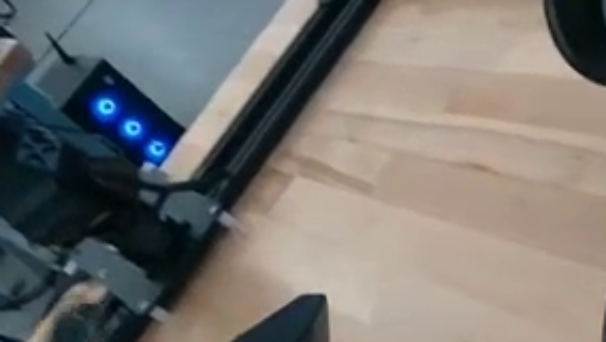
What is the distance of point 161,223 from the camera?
2.195ft

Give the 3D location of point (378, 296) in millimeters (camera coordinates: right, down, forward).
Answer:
(56, 91, 498)

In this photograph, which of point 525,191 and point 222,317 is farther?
point 222,317

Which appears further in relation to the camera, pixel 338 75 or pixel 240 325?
pixel 338 75

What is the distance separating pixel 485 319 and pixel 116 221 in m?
0.365

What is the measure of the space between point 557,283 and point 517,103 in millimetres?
170

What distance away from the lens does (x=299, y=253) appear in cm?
58.7

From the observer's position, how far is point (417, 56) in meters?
0.652

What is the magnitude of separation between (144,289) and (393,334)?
0.285m

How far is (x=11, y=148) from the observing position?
599 mm

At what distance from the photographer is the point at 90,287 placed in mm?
761

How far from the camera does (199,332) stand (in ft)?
2.011

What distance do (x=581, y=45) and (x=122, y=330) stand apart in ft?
1.629

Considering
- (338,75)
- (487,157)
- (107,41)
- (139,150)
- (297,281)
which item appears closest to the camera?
(487,157)

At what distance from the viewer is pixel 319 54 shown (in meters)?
0.738

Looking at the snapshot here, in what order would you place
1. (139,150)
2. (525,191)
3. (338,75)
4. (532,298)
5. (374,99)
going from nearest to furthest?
(532,298), (525,191), (374,99), (338,75), (139,150)

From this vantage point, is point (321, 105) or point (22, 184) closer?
point (22, 184)

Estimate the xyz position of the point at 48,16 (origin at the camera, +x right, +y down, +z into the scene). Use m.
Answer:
(-1.770, -1.087, 5.287)

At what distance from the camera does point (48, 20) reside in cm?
522.0

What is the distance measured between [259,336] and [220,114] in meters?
0.739

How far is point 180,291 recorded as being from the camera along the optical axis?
0.670 metres

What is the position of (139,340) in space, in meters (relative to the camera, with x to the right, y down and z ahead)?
(-0.149, 0.158, 0.666)

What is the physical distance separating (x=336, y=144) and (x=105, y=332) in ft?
0.913
